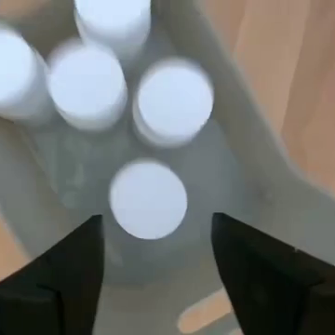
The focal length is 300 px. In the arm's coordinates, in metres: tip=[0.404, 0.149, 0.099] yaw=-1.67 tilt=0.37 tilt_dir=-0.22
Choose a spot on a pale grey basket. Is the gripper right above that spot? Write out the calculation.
Pale grey basket: at (274, 201)
Spot straight below the gripper: (147, 213)
Gap right in the image ≈ 0.098 m
Gap up in the image ≈ -0.001 m
Image right, in the arm's axes = (cos(yaw), sin(yaw)) = (cos(-1.67), sin(-1.67)) = (-0.099, -0.995)
Image up, in the arm's axes = (-sin(yaw), cos(yaw)) = (0.995, -0.099)
Move = gap right × image right + gap up × image up = 0.098 × (-0.099, -0.995) + (-0.001) × (0.995, -0.099) = (-0.011, -0.097) m
Target = tip + move = (0.404, 0.149) + (-0.011, -0.097) = (0.393, 0.052) m
Distance to move = √((-0.011)² + (-0.097)²) = 0.098 m
Lined up (within 0.02 m)? 0.098 ≥ 0.02, so no
